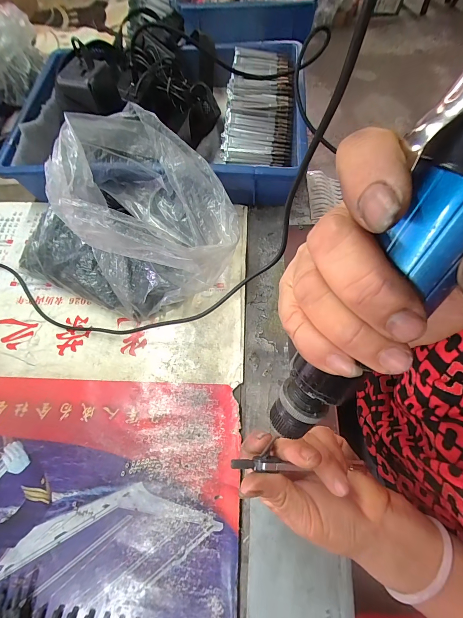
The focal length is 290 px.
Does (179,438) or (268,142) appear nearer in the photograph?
(179,438)

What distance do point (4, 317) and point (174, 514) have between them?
33.3 centimetres

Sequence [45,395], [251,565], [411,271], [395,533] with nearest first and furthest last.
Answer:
1. [411,271]
2. [395,533]
3. [251,565]
4. [45,395]

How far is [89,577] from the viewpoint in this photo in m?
0.283

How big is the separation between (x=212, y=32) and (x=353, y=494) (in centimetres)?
77.4

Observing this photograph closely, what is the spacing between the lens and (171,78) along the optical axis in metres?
0.452

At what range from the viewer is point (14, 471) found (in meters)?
0.321

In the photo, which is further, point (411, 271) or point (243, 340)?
point (243, 340)

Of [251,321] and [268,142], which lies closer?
[251,321]

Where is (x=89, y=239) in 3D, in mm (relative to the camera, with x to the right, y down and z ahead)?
(-161, -78, 327)

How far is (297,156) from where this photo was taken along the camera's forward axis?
0.397 meters

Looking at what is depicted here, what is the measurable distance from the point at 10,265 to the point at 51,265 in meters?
0.105

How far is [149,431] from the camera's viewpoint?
0.330 m

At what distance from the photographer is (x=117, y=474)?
1.031ft

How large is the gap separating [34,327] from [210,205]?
28.3 centimetres

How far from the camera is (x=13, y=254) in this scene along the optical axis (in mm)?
431

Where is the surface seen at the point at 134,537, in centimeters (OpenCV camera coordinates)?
(-9.8, 23.0, 29.2)

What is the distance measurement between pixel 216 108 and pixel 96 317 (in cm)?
39.4

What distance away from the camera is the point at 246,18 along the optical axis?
52.9 centimetres

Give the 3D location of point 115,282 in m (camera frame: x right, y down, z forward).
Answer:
(-0.140, -0.032, 0.350)

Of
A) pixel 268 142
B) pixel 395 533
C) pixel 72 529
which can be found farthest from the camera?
pixel 268 142

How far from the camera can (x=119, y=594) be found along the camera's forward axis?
0.904 feet

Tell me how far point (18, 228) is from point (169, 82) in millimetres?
326
